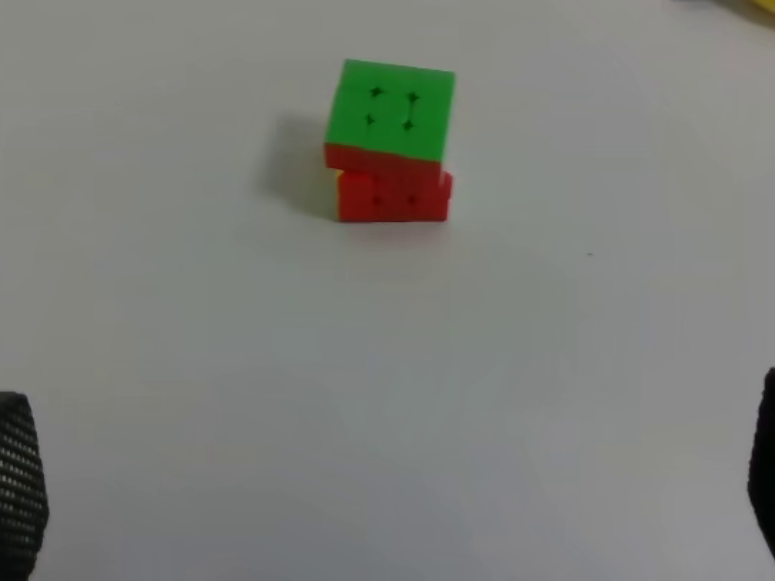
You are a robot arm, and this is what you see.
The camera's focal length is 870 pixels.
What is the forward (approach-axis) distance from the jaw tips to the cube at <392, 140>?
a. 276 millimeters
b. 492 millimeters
a. 276 millimeters
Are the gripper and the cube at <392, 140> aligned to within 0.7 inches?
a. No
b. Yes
a. No
